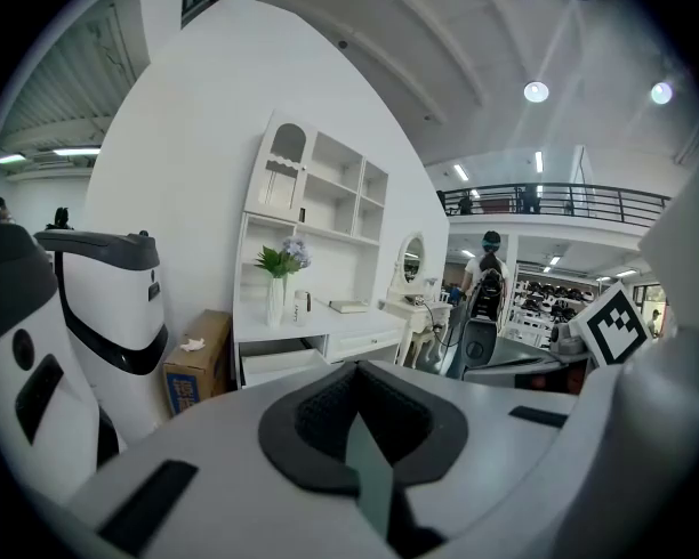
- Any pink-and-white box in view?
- nope
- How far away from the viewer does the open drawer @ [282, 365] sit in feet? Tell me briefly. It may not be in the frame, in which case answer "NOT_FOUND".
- Maybe 2.3 feet.
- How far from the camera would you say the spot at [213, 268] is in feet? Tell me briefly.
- Roughly 2.9 feet from the viewpoint.
